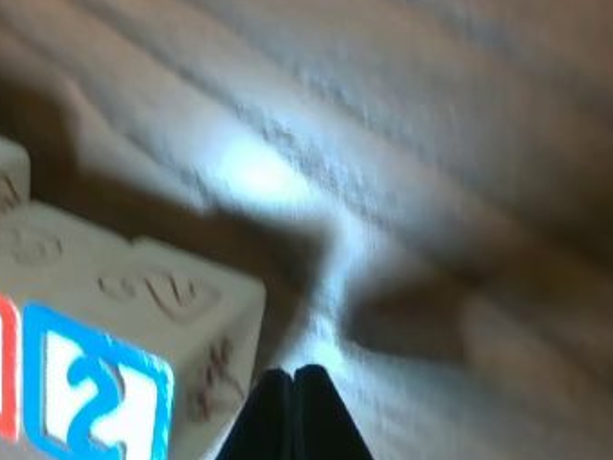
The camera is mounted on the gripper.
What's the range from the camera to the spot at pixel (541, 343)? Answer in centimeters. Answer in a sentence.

In this image, the depth of the spot at pixel (541, 343) is roughly 9.3 cm.

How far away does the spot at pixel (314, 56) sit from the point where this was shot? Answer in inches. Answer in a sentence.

The depth of the spot at pixel (314, 56) is 3.6 in.

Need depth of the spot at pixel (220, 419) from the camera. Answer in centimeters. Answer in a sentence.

The camera is separated from the spot at pixel (220, 419) by 10.3 cm.

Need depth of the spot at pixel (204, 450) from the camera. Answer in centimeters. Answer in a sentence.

From where the picture was taken, the spot at pixel (204, 450) is about 10.0 cm away.

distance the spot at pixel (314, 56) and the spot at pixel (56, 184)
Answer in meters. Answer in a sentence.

A string stretched from the spot at pixel (314, 56) to the spot at pixel (56, 184) would measure 0.065 m.

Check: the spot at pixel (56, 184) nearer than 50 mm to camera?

No.

